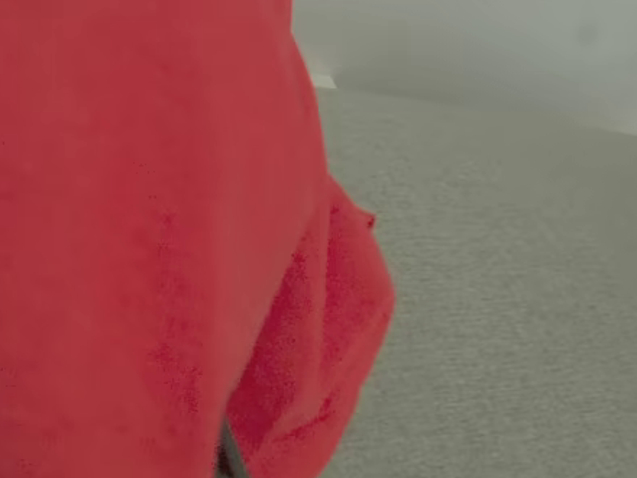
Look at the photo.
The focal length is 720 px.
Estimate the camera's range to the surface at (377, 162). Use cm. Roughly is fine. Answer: About 29 centimeters.
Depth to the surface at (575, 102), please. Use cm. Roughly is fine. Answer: Around 87 centimeters.
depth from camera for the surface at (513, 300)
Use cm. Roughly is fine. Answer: Its depth is about 28 centimeters.
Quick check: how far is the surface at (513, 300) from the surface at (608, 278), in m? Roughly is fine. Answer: That's roughly 0.06 meters.
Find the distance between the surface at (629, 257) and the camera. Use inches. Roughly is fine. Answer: It's roughly 14 inches from the lens.
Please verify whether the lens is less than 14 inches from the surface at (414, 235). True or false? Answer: True
